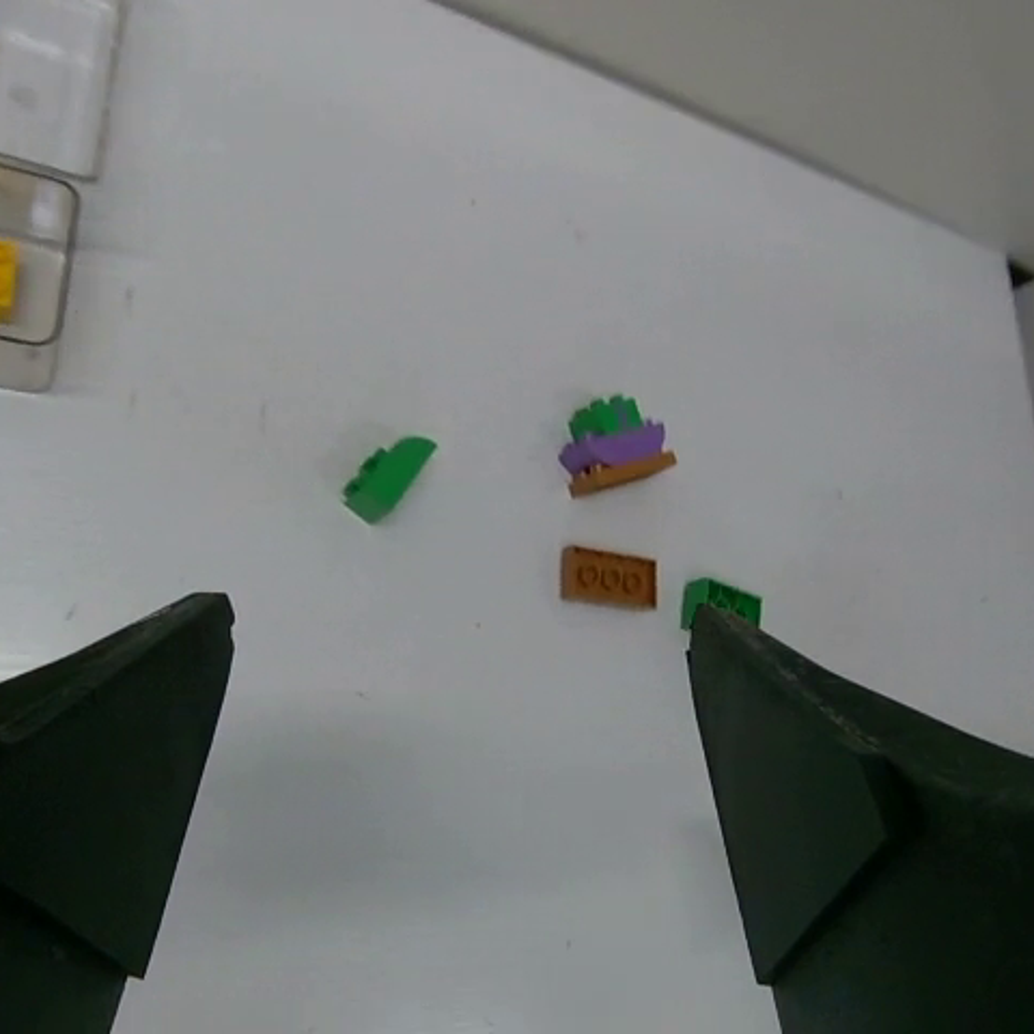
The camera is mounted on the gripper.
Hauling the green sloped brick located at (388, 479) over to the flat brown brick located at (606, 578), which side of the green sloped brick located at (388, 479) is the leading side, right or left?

right

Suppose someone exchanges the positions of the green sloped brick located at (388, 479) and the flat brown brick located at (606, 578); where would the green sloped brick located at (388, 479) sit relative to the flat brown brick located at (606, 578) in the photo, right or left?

right

